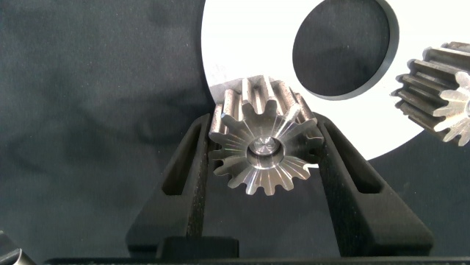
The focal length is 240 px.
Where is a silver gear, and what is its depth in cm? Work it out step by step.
Pixel: (265, 132)
Opposite edges: (213, 117), (313, 157)
Size in pixels = √((313 - 213)² + (157 - 117)²) = 108 px
True size ≈ 4.8 cm
Depth = focal length × true size / size in pixels = 240 × 4.8 / 108 = 10.7 cm
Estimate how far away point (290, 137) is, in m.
0.101
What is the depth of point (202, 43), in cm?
11.2
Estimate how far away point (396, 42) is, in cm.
11.1
